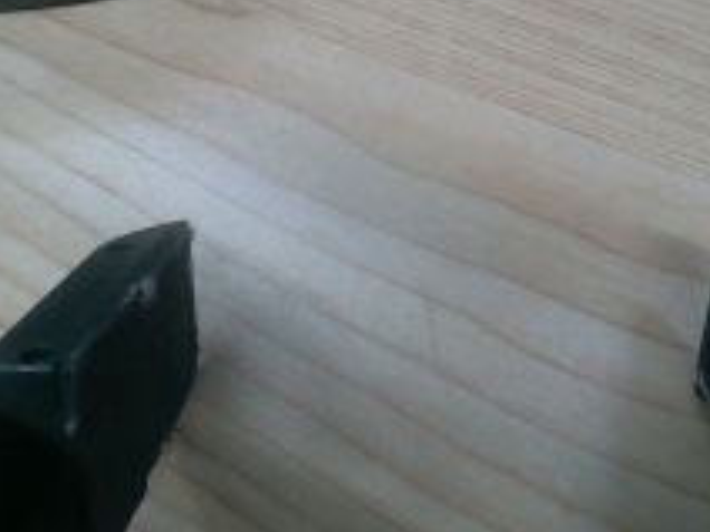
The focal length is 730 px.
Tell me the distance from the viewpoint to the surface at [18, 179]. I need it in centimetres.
About 16.6 cm
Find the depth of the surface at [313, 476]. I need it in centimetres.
About 13.3 cm
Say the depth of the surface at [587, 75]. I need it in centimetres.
About 17.1 cm
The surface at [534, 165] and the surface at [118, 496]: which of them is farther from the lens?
The surface at [534, 165]
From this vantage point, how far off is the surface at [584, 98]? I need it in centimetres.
About 16.8 cm
